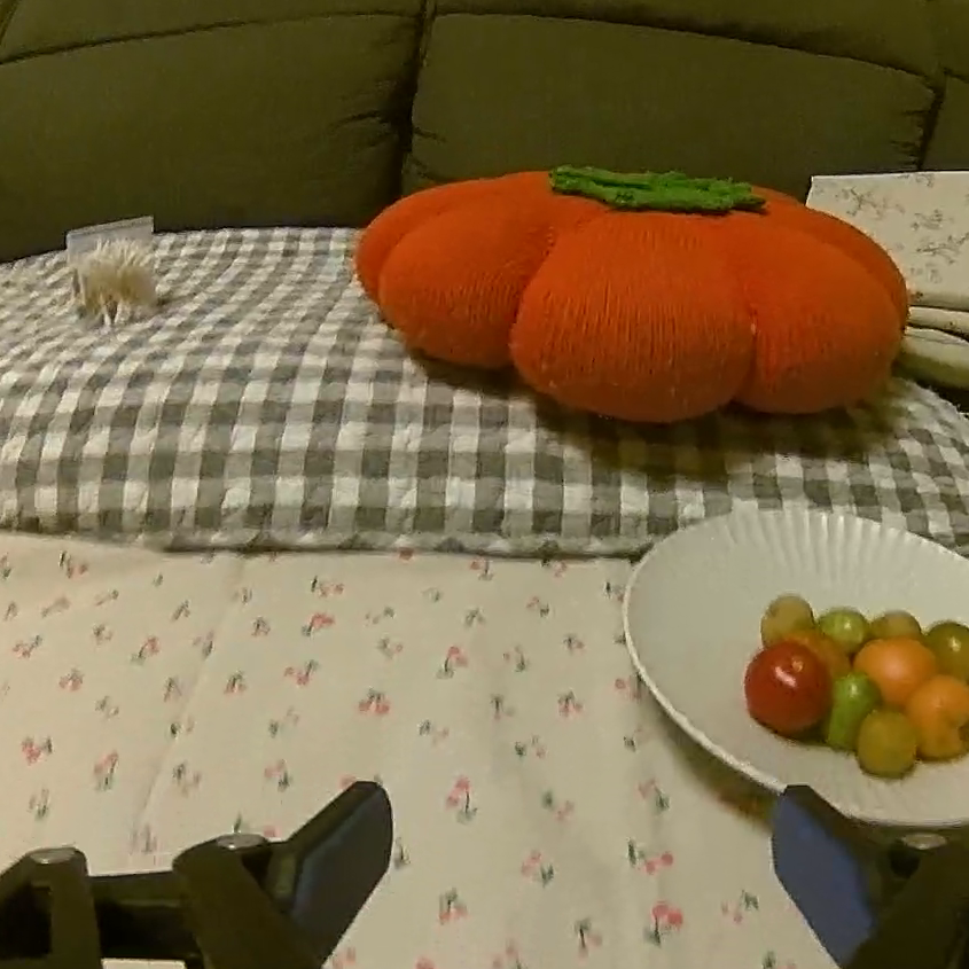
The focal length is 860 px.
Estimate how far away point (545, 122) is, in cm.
82.0
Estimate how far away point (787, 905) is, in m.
0.296
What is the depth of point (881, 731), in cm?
32.0
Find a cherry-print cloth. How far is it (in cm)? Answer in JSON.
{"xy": [125, 705], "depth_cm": 34.4}
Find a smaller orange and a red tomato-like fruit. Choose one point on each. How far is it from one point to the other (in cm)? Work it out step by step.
Smaller orange: at (896, 663), depth ≈ 35.4 cm
Red tomato-like fruit: at (788, 679), depth ≈ 33.2 cm
Difference across the image ≈ 5.5 cm
Depth difference = 35.4 - 33.2 = 2.2 cm
Distance = √(difference across the image² + depth difference²) = √(5.5² + 2.2²) = 5.9 cm
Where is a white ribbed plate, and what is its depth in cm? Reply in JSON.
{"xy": [698, 591], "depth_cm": 40.4}
